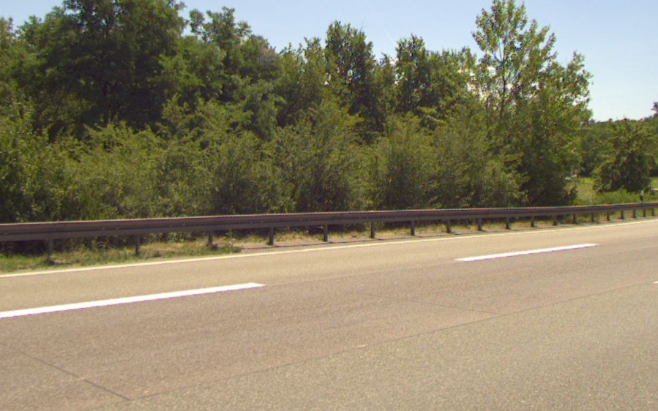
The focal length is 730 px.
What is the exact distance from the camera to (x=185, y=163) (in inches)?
791

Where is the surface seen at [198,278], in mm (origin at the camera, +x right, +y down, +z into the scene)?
(-2004, 1087, 11039)

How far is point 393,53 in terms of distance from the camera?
66804mm

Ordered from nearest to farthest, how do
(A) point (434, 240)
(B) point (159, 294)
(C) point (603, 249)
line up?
(B) point (159, 294) → (C) point (603, 249) → (A) point (434, 240)

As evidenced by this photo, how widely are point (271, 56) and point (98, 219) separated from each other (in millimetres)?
29586

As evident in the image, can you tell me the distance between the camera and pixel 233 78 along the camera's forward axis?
3999 cm

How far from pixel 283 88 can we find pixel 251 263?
105 feet

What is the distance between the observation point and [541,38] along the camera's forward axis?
115 feet

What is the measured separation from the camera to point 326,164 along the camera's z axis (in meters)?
22.1

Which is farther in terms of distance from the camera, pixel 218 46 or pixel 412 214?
pixel 218 46

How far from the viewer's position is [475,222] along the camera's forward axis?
1026 inches

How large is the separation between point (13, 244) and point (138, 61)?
23.0 metres

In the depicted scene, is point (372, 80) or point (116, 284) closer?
point (116, 284)

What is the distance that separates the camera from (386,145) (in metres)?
25.0

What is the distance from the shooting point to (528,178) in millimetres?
31674

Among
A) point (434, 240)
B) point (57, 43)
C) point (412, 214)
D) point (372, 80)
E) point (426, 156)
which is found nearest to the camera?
point (434, 240)

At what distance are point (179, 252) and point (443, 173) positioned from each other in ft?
47.3

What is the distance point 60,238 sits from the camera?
1501 centimetres

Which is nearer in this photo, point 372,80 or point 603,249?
point 603,249

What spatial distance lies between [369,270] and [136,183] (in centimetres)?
733

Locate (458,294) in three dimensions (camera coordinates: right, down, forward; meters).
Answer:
(1.71, 1.13, 9.98)

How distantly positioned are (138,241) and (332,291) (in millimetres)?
7912

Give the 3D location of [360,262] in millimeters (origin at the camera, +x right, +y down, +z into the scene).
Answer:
(559, 1016, 13515)
